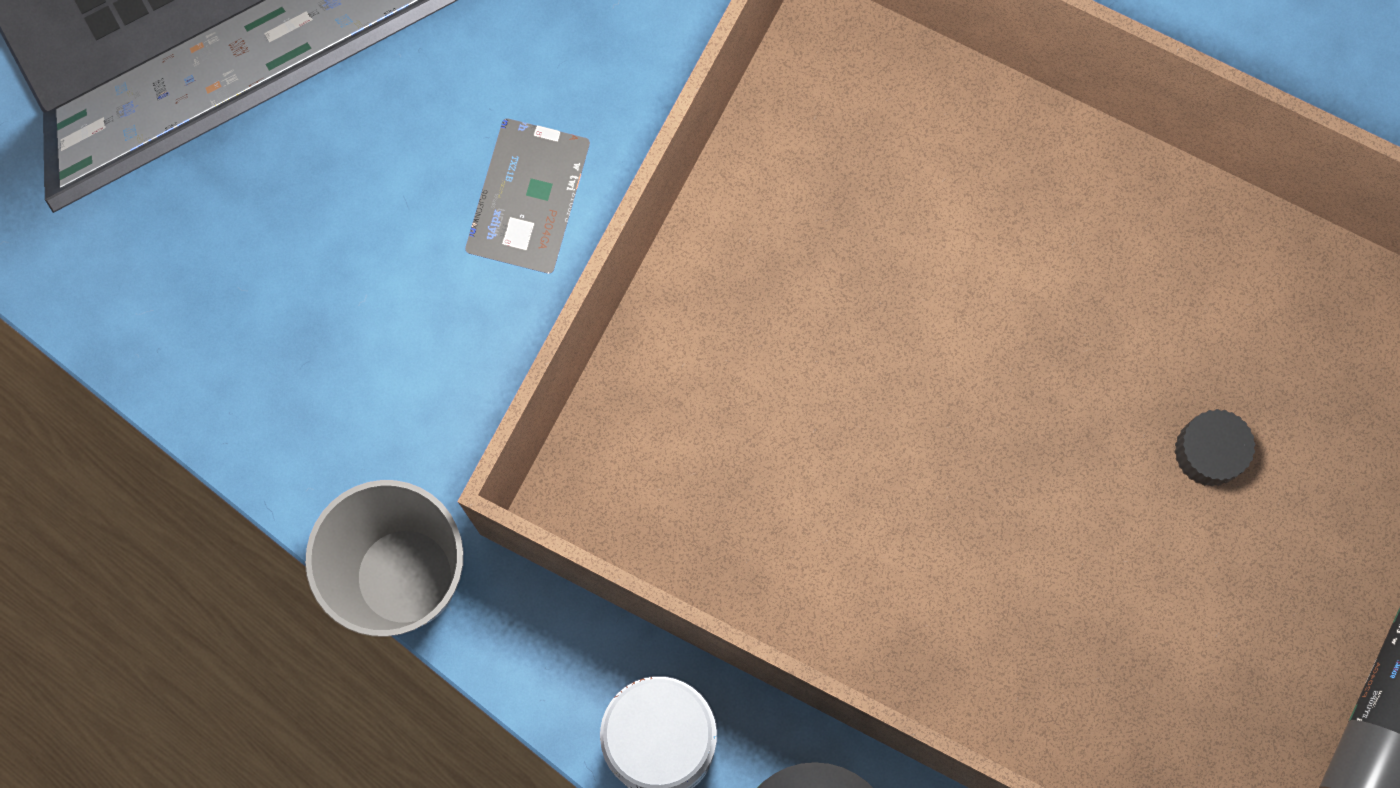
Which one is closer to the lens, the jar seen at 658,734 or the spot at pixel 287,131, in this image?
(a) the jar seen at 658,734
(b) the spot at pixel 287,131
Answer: a
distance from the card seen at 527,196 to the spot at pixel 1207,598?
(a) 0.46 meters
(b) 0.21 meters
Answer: a
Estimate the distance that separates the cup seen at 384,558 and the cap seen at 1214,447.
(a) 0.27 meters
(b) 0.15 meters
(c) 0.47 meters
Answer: c
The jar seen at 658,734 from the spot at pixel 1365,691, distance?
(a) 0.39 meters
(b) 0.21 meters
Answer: a
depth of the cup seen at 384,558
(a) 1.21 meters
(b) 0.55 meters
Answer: a
